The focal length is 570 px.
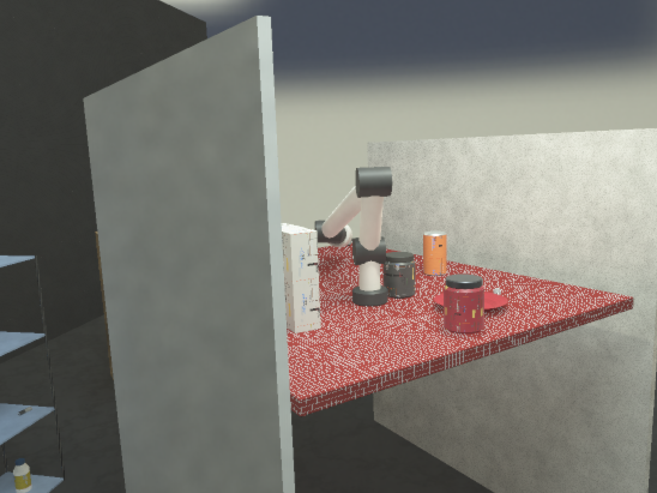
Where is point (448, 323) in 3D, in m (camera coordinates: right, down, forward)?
(0.240, 0.153, 1.141)

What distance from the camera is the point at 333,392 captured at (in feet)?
2.947

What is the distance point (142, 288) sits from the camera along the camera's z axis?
55.03 inches

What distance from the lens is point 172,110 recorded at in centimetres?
105.9

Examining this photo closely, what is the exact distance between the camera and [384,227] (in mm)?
2249

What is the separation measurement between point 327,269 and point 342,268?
0.152 feet

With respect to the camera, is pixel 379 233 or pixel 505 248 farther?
pixel 505 248

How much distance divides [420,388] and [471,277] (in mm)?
1144

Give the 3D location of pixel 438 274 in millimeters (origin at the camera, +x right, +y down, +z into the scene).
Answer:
(313, 79, 1638)

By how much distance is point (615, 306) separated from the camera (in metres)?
1.316

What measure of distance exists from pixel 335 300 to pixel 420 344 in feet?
1.238

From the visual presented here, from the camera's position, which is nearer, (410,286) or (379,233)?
(379,233)

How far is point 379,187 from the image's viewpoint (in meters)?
1.231

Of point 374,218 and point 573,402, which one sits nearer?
point 374,218

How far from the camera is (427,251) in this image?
64.51 inches

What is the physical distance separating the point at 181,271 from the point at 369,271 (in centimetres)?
44.7

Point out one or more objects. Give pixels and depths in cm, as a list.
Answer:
- jar (464, 304): 111.6 cm
- can (434, 253): 162.9 cm
- box (301, 278): 116.4 cm

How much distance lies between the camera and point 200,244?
1.019 metres
